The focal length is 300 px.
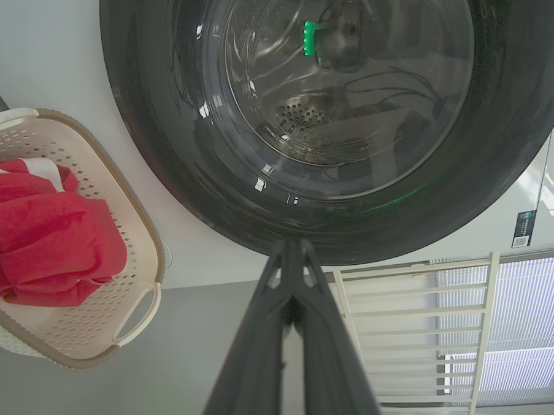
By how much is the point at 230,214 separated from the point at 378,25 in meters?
0.294

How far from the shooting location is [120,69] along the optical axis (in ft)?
1.090

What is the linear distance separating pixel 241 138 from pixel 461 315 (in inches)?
69.08

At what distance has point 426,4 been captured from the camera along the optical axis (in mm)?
286

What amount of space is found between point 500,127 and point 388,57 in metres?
0.143

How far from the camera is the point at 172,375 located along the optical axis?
705 mm

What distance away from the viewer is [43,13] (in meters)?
0.343

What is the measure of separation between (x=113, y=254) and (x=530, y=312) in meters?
2.079

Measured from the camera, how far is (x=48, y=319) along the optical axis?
17.22 inches

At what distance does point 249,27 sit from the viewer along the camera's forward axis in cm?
35.1

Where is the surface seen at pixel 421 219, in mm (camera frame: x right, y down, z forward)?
(187, 16, 376)

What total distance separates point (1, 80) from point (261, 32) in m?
0.364

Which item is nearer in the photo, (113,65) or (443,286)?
(113,65)

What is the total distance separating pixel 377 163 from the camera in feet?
1.271

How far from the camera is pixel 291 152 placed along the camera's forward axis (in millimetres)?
417

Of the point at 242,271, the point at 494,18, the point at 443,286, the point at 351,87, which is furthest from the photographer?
the point at 443,286

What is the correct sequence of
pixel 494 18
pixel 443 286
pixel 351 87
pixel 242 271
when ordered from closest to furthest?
pixel 494 18, pixel 351 87, pixel 242 271, pixel 443 286

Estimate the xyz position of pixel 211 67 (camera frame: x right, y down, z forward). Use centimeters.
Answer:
(-8.1, -17.5, 37.0)

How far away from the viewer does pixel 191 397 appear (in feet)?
2.482

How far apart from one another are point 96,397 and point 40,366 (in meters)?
0.123

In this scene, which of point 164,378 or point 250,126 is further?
point 164,378

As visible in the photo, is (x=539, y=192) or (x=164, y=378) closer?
(x=539, y=192)

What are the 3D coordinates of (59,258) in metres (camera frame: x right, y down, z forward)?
(-0.239, 0.057, 0.337)
